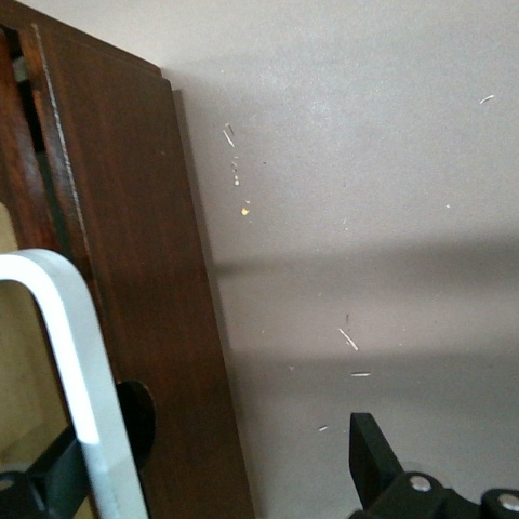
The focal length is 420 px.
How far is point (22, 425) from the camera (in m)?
0.131
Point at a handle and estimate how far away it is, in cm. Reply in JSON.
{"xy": [50, 276], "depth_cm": 11.5}
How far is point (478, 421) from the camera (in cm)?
24.5
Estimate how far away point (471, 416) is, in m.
0.246
